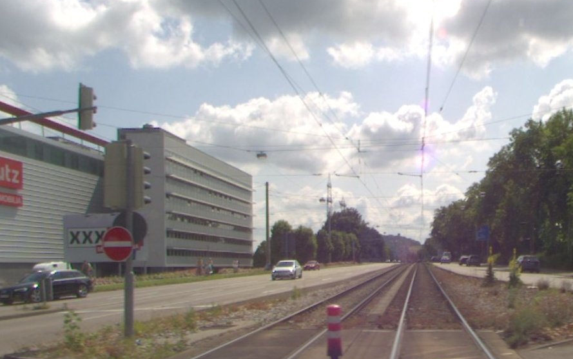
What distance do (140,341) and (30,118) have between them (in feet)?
31.3

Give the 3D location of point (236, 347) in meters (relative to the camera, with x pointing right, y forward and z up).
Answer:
(-0.84, 10.78, -2.75)

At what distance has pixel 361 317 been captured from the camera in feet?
54.3

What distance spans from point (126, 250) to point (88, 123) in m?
7.85

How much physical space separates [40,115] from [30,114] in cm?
34

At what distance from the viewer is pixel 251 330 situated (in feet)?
46.2

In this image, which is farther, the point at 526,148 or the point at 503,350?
the point at 526,148

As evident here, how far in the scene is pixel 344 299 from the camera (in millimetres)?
25638

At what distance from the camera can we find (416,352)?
31.6 feet

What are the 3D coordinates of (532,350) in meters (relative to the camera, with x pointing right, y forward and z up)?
(3.81, 9.23, -2.54)

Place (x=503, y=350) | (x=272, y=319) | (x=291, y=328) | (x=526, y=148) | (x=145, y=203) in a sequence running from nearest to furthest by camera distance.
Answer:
1. (x=503, y=350)
2. (x=145, y=203)
3. (x=291, y=328)
4. (x=272, y=319)
5. (x=526, y=148)

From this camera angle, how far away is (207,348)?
35.4ft

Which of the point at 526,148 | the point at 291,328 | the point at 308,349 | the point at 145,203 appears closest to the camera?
the point at 308,349

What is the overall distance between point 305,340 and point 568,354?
15.3 feet

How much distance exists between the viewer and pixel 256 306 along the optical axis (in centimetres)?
2054

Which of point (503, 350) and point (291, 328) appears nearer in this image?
point (503, 350)

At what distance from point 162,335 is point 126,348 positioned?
2951 millimetres

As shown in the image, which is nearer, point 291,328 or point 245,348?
point 245,348

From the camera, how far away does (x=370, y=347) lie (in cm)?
1035

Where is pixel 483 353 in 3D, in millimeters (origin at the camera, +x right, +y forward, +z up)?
(3028, 9274, -2566)

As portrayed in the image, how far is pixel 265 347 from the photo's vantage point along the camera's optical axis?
10.7 metres

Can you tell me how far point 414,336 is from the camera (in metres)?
11.6

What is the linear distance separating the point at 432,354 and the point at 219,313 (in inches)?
350
